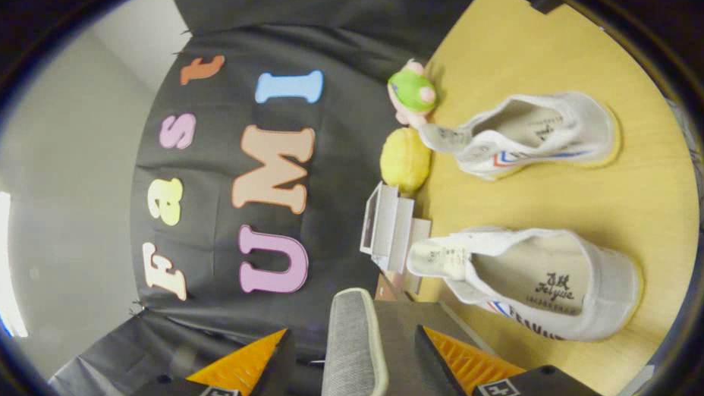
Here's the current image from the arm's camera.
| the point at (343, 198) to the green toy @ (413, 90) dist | 57.1cm |
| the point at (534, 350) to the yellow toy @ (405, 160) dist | 49.0cm |
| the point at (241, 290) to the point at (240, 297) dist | 4.4cm |
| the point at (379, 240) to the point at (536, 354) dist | 40.6cm |
